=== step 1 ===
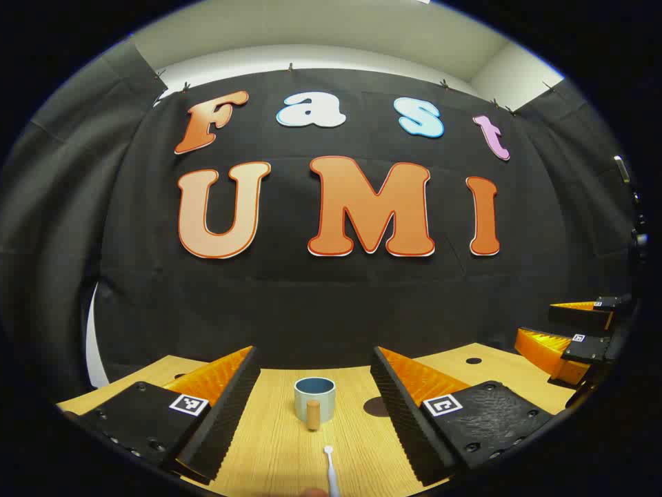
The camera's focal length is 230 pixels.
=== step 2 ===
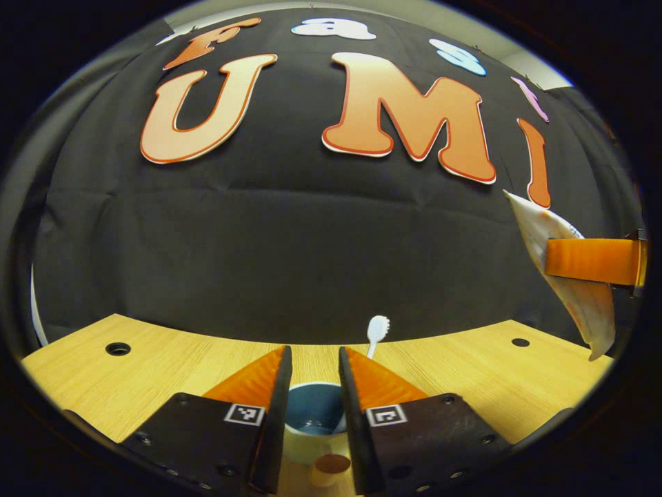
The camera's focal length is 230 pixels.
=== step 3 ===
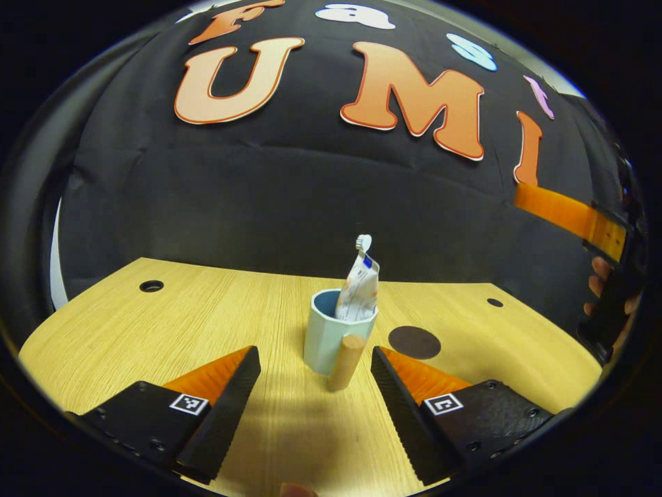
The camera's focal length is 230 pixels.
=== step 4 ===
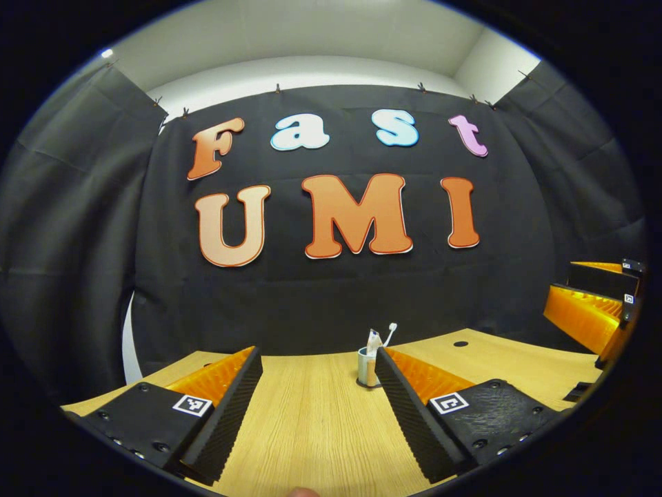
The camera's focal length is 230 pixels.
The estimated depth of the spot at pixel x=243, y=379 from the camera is nine centimetres.
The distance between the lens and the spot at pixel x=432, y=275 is eighty-four centimetres.
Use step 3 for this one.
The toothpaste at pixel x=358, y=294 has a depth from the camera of twenty-one centimetres.
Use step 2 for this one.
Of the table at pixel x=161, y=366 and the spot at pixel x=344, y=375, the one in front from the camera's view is the spot at pixel x=344, y=375.
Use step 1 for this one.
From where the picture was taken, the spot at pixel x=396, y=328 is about sixty-one centimetres away.
